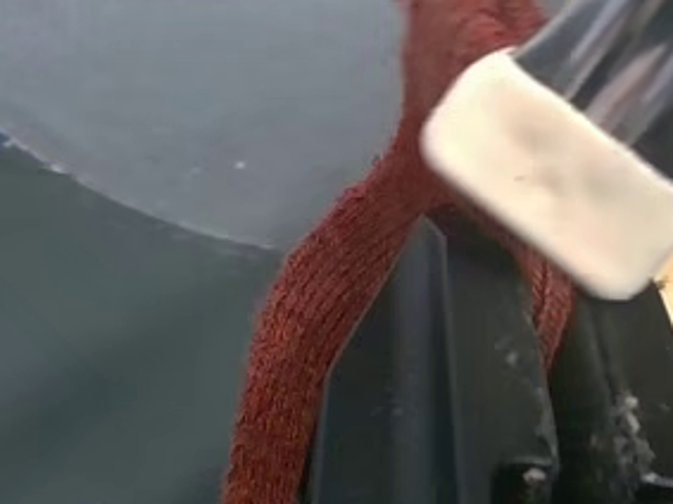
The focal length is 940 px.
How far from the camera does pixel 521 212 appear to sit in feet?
0.223

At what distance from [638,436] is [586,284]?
0.041ft

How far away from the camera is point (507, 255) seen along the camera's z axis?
7.6cm

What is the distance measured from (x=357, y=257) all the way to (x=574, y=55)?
0.131 feet

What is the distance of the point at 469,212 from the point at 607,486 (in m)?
0.027

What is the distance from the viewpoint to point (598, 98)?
0.064 metres

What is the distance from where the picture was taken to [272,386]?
0.333 ft

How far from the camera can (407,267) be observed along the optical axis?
0.077 metres

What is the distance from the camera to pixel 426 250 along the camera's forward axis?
77mm

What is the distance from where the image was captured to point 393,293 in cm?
7.6

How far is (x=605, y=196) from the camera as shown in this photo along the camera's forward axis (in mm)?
66

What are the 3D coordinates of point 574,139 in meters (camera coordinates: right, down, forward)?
(0.017, -0.008, 0.065)

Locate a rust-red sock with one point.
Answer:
[348,317]

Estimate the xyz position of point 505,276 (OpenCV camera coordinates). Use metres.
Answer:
(0.013, 0.002, 0.073)

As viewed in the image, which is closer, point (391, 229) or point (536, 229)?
point (536, 229)
